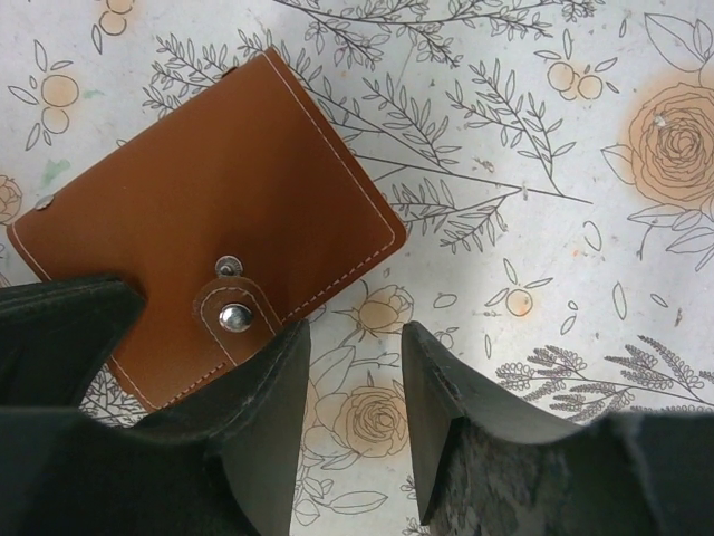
<question>Guess how far the point at column 460, row 455 is from the lens.
A. 4.6 cm
B. 6.8 cm</question>
<answer>B. 6.8 cm</answer>
<question>Guess how far the point at column 598, row 285 is from the lens.
A. 16.5 cm
B. 34.9 cm
C. 73.6 cm
D. 155.4 cm</question>
<answer>A. 16.5 cm</answer>
<question>Guess how far the point at column 576, row 280 is from the lens.
A. 66.3 cm
B. 33.1 cm
C. 8.3 cm
D. 16.5 cm</question>
<answer>D. 16.5 cm</answer>
<question>Guess how far the point at column 211, row 407 is from the lens.
A. 8.1 cm
B. 3.4 cm
C. 2.2 cm
D. 5.2 cm</question>
<answer>A. 8.1 cm</answer>
<question>Guess how far the point at column 667, row 25 is from the lens.
A. 2.0 cm
B. 3.9 cm
C. 7.9 cm
D. 16.0 cm</question>
<answer>D. 16.0 cm</answer>
<question>Guess how far the point at column 417, row 54 is from the lens.
A. 16.1 cm
B. 7.4 cm</question>
<answer>A. 16.1 cm</answer>
